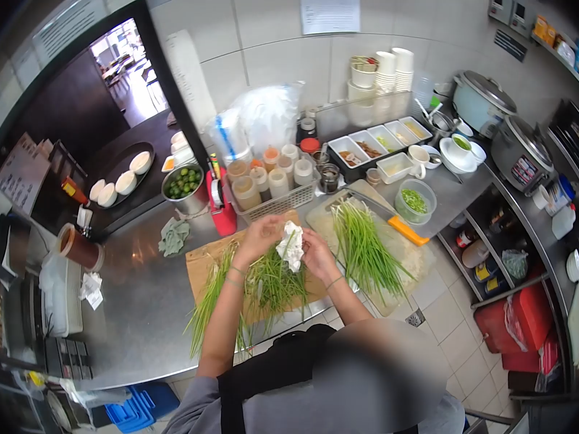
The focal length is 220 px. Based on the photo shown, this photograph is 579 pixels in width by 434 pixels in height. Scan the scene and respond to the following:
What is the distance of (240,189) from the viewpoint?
0.552 m

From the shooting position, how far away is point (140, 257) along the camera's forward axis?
668 mm

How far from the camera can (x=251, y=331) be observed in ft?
1.762

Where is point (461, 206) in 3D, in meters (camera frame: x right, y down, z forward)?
(0.672, -0.045, 0.677)

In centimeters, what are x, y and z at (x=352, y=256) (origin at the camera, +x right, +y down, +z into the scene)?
(17.2, 10.8, 59.0)

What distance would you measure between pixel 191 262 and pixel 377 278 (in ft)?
1.805

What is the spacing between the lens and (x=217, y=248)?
25.82 inches

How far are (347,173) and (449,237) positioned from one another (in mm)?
1193

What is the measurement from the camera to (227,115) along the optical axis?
55.9 centimetres

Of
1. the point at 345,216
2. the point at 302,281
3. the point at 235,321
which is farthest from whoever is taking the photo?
the point at 345,216

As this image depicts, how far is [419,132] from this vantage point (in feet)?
2.486

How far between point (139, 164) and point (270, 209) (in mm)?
630

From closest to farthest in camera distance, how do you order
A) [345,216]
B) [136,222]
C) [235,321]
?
[235,321] < [345,216] < [136,222]

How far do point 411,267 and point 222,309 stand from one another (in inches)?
20.66

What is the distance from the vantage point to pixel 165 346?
519mm

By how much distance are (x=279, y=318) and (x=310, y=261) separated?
0.186 m

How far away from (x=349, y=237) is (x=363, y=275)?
0.379 feet

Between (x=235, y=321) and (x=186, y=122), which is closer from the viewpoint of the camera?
(x=235, y=321)

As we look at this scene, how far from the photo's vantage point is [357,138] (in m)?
0.811

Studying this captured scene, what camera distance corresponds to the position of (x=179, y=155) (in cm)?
71.9

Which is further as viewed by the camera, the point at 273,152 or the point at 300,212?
the point at 300,212

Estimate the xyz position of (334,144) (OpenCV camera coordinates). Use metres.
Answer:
(0.159, -0.259, 0.749)

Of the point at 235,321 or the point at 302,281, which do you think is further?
the point at 302,281
